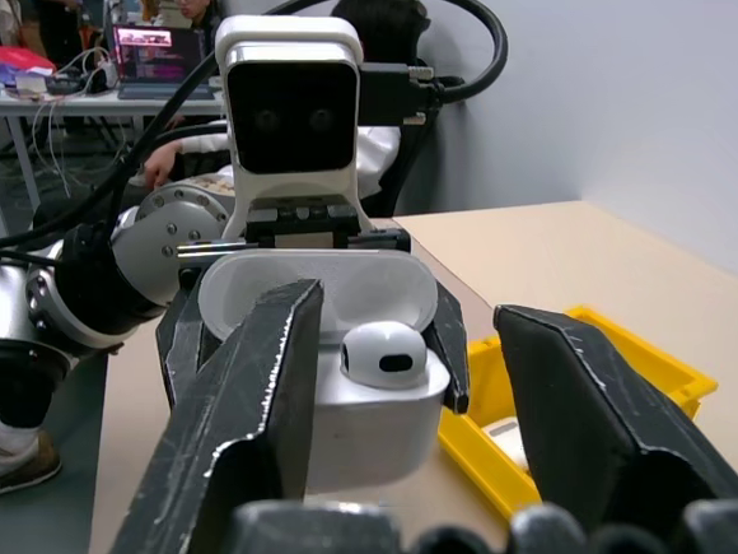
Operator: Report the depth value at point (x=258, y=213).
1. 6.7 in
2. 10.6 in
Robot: 1. 6.7 in
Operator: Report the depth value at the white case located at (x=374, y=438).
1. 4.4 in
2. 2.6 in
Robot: 1. 4.4 in
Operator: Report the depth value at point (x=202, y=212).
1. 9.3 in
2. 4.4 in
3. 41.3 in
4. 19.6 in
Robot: 1. 9.3 in
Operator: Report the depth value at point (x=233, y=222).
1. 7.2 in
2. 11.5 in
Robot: 1. 7.2 in
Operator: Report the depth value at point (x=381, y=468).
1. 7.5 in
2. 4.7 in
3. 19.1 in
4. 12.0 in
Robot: 2. 4.7 in
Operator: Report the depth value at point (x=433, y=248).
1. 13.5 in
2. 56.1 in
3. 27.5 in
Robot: 3. 27.5 in
